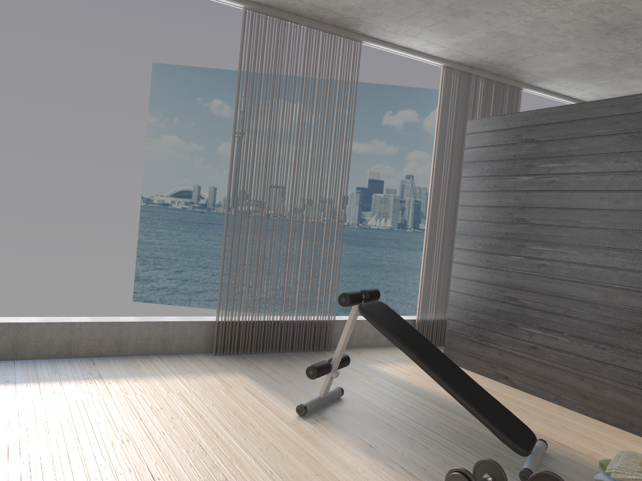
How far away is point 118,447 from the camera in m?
2.58

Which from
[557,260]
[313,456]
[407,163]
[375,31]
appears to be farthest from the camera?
[407,163]

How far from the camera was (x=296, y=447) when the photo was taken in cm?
277

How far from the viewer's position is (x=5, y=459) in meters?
2.37

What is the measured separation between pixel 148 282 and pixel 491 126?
106 ft

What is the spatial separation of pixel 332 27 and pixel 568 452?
3572 mm

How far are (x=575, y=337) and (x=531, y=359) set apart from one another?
42 centimetres

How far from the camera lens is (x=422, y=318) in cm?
544

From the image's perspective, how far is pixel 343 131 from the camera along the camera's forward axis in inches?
189

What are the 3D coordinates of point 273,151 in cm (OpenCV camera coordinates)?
(-39, -72, 450)

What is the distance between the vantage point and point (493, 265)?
452 centimetres

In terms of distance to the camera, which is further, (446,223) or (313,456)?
(446,223)

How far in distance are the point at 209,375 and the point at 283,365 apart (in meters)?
0.65

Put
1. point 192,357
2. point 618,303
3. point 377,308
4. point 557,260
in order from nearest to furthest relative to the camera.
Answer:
point 377,308 < point 618,303 < point 557,260 < point 192,357

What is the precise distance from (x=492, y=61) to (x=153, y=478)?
452 centimetres

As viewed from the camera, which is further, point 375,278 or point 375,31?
point 375,278

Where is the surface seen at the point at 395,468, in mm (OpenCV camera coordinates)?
(352, 1084, 2637)

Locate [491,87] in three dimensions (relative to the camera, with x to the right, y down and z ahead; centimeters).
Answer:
(173, -156, 564)

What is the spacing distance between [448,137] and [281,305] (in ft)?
7.62

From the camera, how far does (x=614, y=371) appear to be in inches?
141

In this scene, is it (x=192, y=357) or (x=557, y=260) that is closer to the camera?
(x=557, y=260)

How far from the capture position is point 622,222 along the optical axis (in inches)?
142

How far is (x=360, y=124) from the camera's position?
33.9 m
